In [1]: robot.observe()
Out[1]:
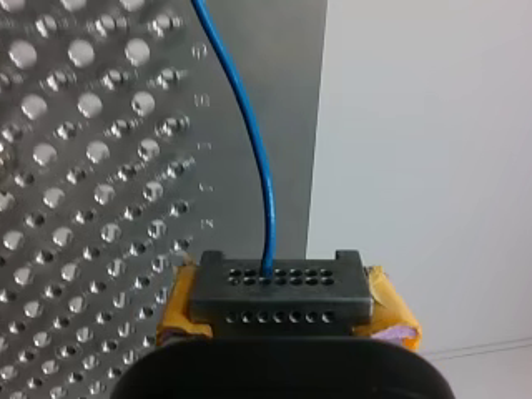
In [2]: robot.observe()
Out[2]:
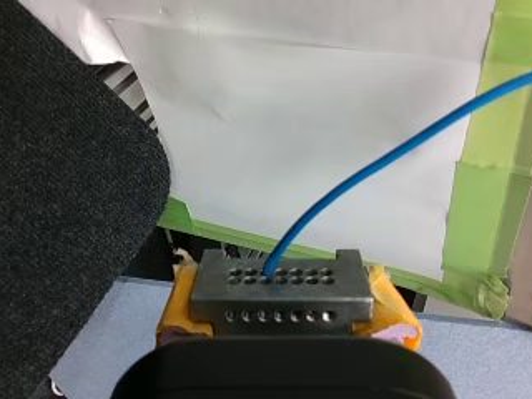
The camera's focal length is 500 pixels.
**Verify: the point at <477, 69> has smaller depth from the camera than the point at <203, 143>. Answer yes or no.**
Yes

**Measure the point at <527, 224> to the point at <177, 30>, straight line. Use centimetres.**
26.8 centimetres

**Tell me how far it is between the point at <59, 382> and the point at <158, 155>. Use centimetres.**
39.9 centimetres

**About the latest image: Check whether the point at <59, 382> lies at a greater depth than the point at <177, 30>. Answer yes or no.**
Yes

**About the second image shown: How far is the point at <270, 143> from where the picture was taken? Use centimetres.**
37.5 centimetres

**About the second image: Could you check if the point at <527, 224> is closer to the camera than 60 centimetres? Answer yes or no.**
Yes

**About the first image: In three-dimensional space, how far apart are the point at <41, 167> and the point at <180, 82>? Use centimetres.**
6.6 centimetres

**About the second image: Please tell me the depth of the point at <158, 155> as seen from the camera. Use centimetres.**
43.9 centimetres

